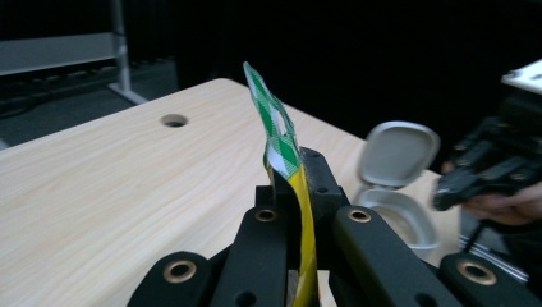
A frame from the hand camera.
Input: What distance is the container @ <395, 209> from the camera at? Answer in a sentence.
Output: The z-distance from the camera to the container @ <395, 209> is 313 millimeters.
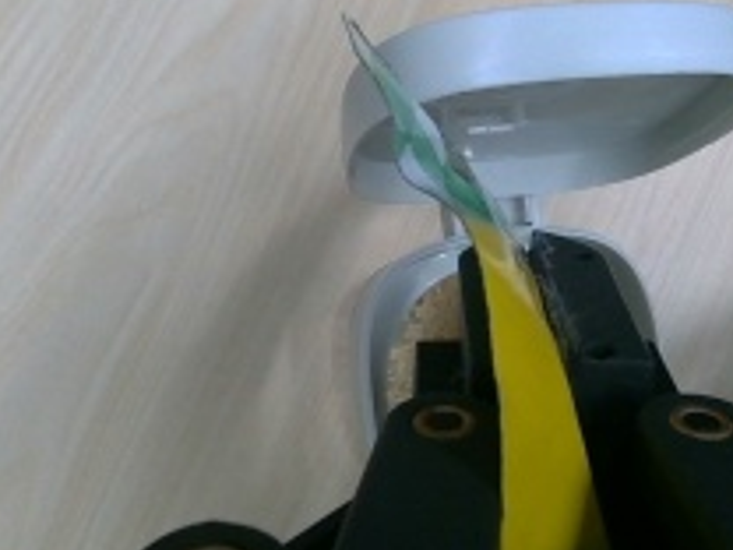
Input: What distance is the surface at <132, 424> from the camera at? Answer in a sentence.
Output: The z-distance from the camera to the surface at <132, 424> is 274 millimeters.
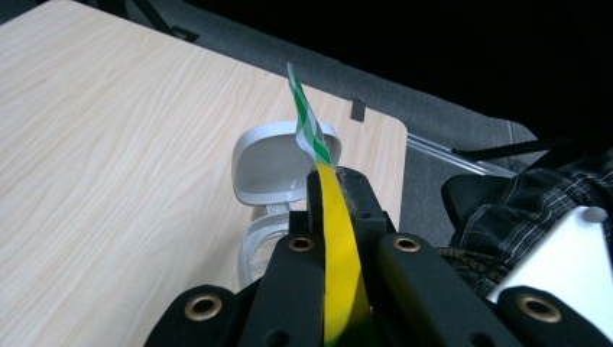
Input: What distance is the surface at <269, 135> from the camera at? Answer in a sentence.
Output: The z-distance from the camera to the surface at <269, 135> is 189 millimeters.
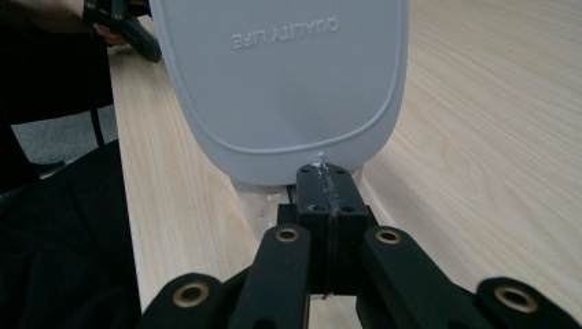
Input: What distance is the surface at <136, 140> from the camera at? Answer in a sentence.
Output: The z-distance from the camera to the surface at <136, 140> is 282 millimeters.
